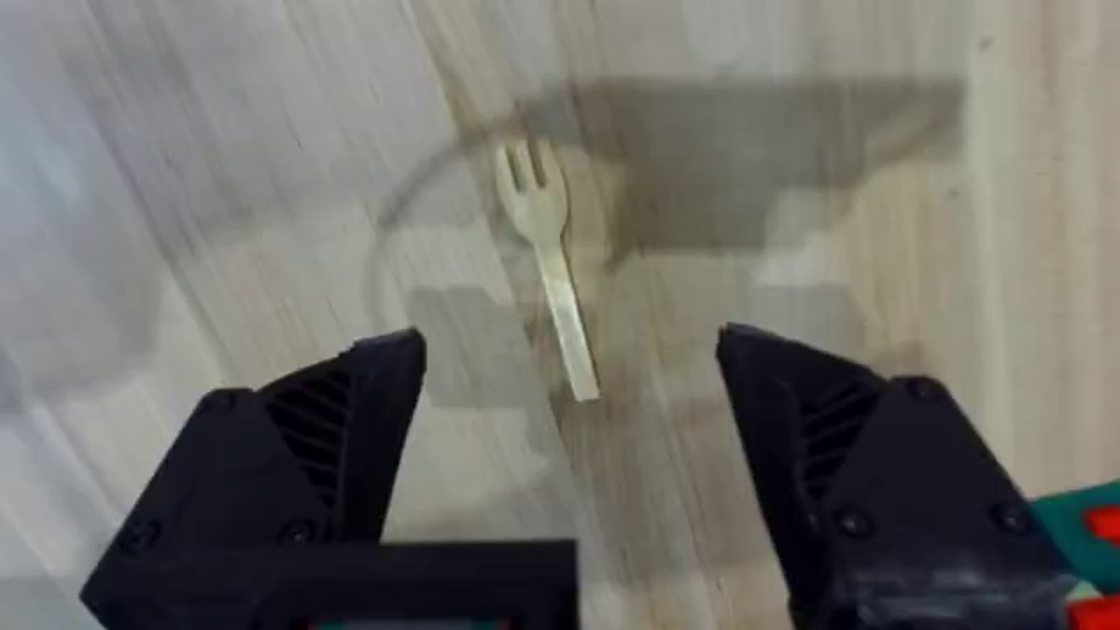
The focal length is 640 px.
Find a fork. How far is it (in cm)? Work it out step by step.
Pixel: (527, 168)
Edges: (518, 140), (592, 399)
Apparent span = sqrt((592 - 518)**2 + (399 - 140)**2) = 269 px
True span ~ 11.3 cm
Distance from the camera = focal length * true span / apparent span = 640 * 11.3 / 269 = 26.9 cm
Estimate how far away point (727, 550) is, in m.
0.315
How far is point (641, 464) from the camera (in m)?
0.299
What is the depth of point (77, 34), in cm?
23.9
